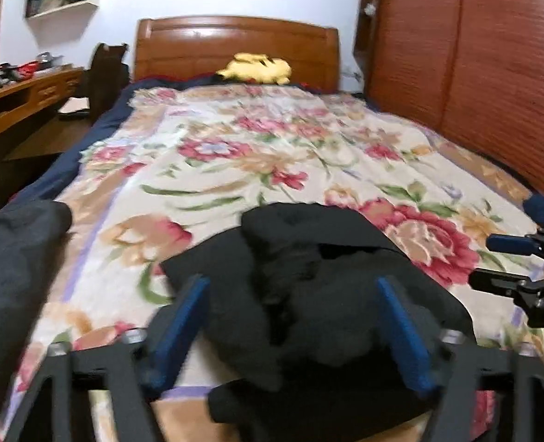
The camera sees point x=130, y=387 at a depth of 0.056 meters.
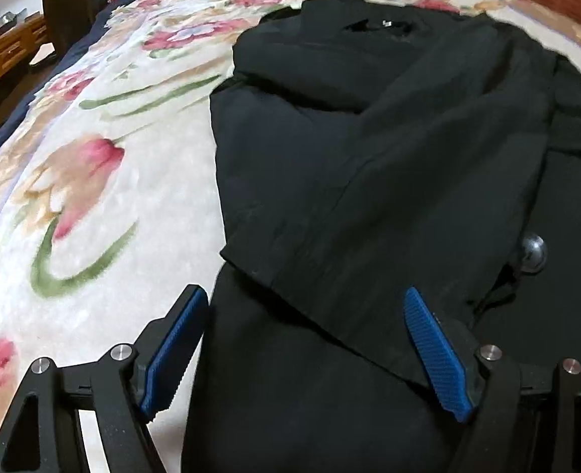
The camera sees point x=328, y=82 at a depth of 0.235 meters.
